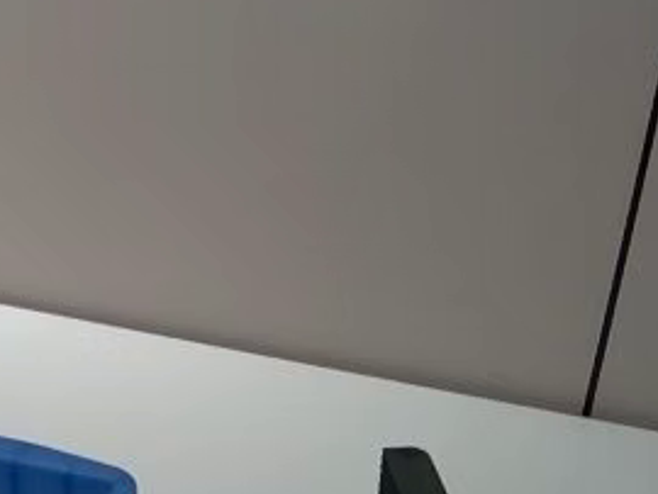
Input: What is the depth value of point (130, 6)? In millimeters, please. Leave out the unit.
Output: 576
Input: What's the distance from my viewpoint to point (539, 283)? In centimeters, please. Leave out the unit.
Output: 60.5
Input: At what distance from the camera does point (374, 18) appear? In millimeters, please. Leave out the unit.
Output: 568
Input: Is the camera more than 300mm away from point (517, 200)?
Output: yes
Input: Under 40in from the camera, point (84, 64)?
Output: yes
